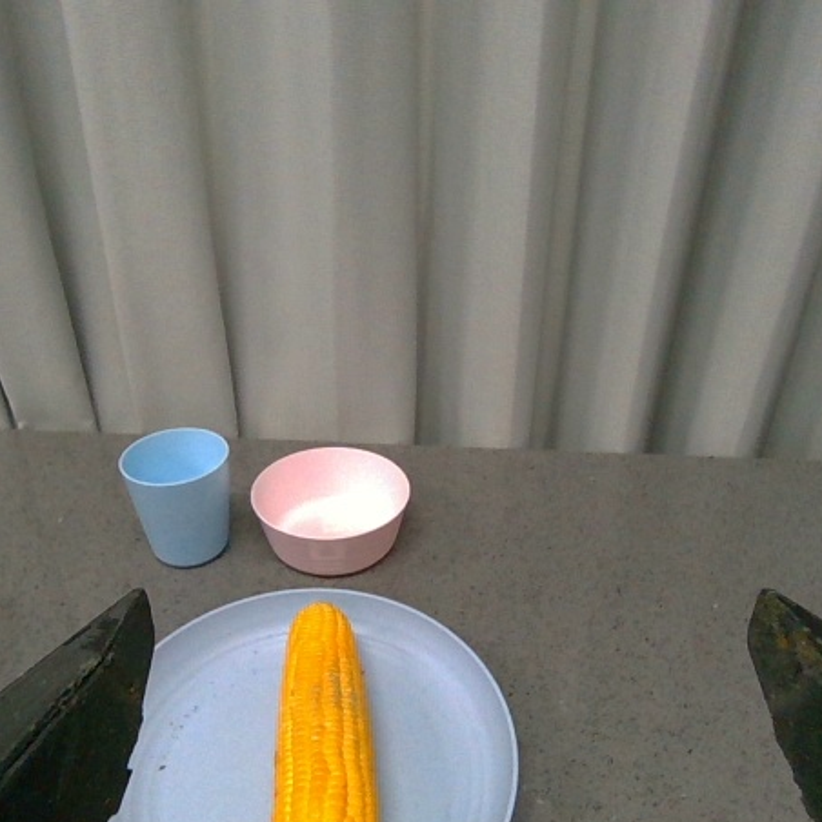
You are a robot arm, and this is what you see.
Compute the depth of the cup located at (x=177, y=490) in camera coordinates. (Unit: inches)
Maybe 19.7 in.

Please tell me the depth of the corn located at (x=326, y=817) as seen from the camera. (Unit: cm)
Close to 31.8 cm.

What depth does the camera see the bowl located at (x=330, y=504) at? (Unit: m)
I'd say 0.606 m.

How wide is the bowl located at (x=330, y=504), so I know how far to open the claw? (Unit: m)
It measures about 0.114 m.

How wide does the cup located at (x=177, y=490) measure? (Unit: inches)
Maybe 2.6 in.

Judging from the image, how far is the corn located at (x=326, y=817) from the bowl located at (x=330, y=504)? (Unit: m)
Just about 0.310 m.

